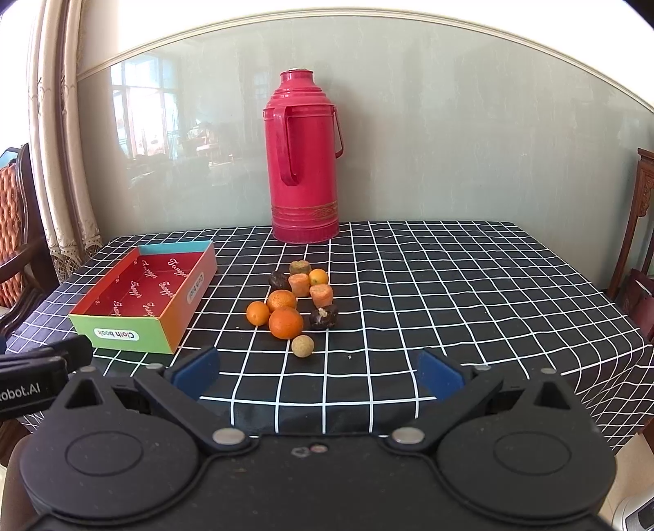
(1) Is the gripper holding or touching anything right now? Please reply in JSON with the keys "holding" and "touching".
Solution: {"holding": null, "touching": null}
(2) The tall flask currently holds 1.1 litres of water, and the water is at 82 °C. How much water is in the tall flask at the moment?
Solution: The tall flask holds 1.1 litres of water.
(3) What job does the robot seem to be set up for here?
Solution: It looks set up to sort or pick up the small round items on the table, perhaps to put them in the open box.
(4) Estimate the real-world distance between the box at <122, 333> and the red flask at <305, 163>.
Solution: 0.420 metres.
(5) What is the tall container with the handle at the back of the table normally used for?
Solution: It is normally used to keep water or other drinks hot.
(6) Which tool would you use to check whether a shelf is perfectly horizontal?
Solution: A spirit level
(7) Please report the distance between the lens and pixel <544, 98>.
Solution: 0.541 metres.
